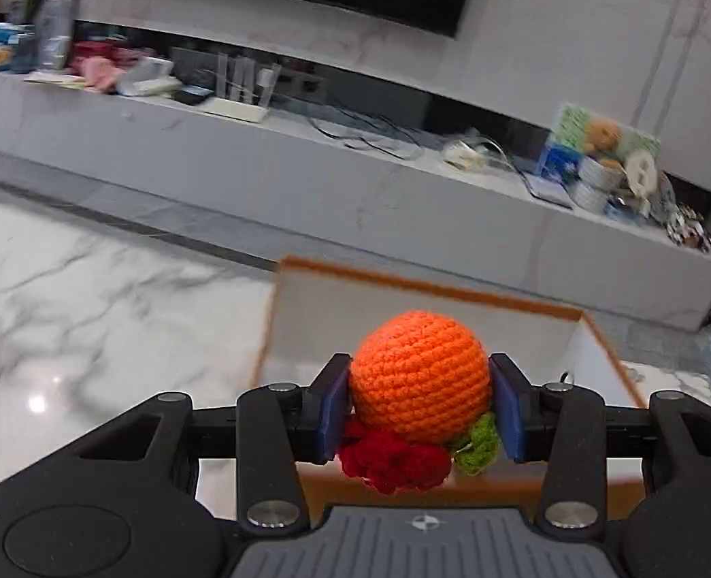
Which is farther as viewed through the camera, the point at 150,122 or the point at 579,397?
the point at 150,122

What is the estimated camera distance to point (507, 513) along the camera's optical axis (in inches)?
2.45

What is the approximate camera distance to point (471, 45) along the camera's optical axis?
4.753 ft

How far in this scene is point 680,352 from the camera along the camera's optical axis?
1.477m

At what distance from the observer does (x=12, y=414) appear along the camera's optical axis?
0.337m

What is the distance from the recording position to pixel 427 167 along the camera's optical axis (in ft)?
4.831

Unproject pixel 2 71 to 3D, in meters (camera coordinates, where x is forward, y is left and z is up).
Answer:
(1.423, 1.351, 0.750)

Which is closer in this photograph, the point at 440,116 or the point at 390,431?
the point at 390,431

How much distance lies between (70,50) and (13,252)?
146.5cm

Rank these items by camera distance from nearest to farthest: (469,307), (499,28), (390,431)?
(390,431), (469,307), (499,28)

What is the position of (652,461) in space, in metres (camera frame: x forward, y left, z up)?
(0.083, -0.056, -0.035)

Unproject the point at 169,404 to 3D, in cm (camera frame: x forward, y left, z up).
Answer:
(9.6, 3.8, -2.3)

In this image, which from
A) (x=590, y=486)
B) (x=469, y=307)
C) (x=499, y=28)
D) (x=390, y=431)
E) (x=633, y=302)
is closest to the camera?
(x=590, y=486)

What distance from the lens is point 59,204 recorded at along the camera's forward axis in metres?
1.390

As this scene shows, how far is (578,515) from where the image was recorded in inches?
2.35

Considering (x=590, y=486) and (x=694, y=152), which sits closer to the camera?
(x=590, y=486)

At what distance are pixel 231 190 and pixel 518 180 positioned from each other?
92.1 cm

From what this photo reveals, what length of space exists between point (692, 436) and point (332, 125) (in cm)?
159.8

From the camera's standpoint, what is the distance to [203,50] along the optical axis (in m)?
1.552

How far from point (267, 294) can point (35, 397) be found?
28.5 centimetres

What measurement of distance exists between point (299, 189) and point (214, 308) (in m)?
1.029

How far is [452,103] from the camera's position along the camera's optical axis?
1618 mm

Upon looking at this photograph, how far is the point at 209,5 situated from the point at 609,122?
1.406m
